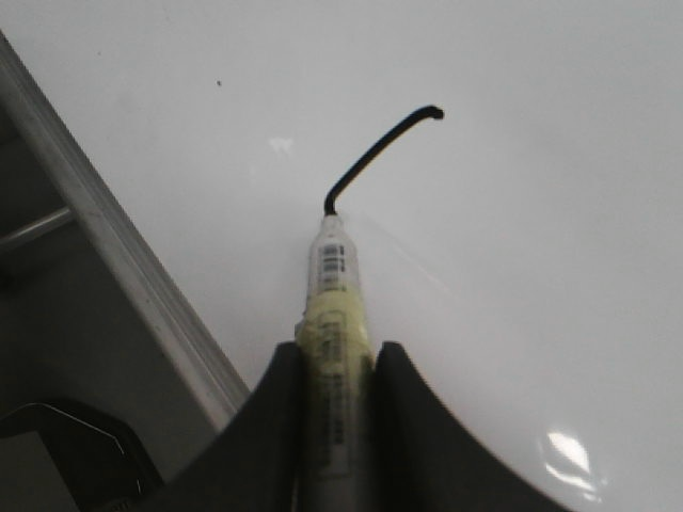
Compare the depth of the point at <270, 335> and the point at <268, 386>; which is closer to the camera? That would be the point at <268, 386>.
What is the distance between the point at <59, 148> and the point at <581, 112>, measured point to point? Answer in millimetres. The distance is about 209 mm.
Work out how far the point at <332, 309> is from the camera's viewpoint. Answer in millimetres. I'd estimate 119 mm.
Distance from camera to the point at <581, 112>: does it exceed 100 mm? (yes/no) yes
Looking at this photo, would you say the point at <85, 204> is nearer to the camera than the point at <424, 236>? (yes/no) no
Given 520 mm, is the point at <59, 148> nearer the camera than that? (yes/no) yes
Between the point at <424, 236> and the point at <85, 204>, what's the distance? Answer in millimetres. About 138 mm, straight-line.
